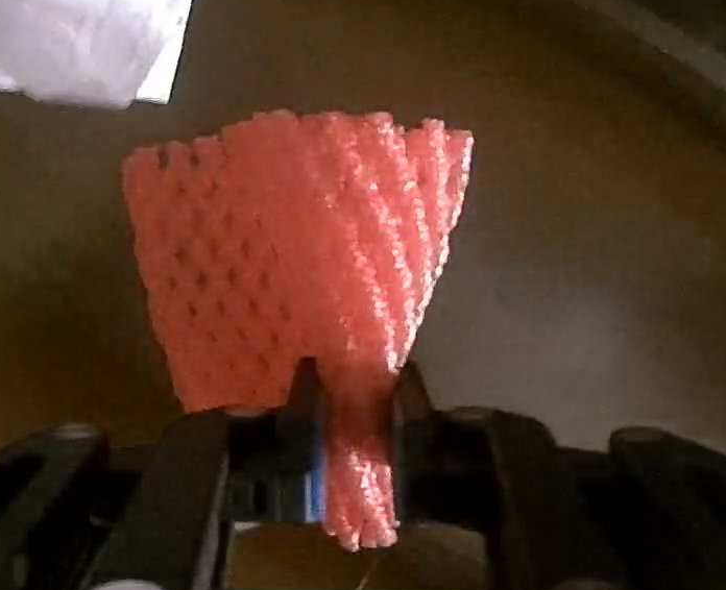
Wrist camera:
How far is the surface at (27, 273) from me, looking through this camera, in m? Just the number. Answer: 0.346
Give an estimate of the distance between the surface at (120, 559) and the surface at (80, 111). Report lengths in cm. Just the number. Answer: 32.7
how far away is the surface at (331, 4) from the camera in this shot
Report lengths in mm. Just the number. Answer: 355
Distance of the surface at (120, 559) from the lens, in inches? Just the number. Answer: 2.6
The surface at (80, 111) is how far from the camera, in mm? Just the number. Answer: 350
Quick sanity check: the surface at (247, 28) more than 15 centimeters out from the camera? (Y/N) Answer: Y
